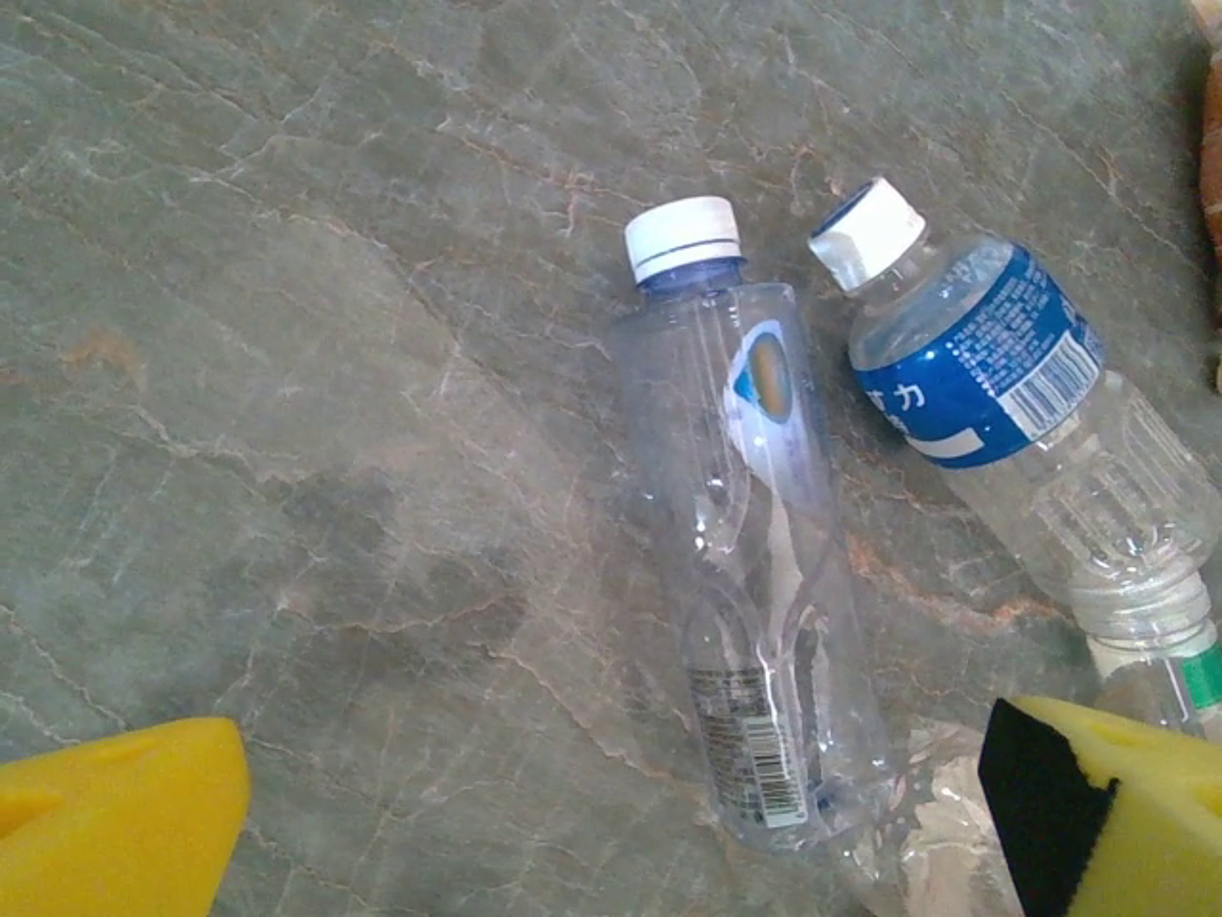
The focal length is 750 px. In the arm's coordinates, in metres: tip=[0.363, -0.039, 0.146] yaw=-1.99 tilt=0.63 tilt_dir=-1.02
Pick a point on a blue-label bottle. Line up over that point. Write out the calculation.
Blue-label bottle: at (1012, 402)
Spot straight below the gripper: (441, 607)
Offset right in the image ≈ 0.157 m
Offset up in the image ≈ 0.057 m
Image right, in the arm's axes = (cos(yaw), sin(yaw)) = (cos(-1.99), sin(-1.99)) = (-0.407, -0.913)
Image up, in the arm's axes = (-sin(yaw), cos(yaw)) = (0.913, -0.407)
Move = offset right × image right + offset up × image up = 0.157 × (-0.407, -0.913) + 0.057 × (0.913, -0.407) = (-0.012, -0.167) m
Goal = tip + move = (0.363, -0.039) + (-0.012, -0.167) = (0.351, -0.206) m
Length of the move = √((-0.012)² + (-0.167)²) = 0.167 m
Lined up to begin with (within 0.02 m)? 0.167 ≥ 0.02, so no
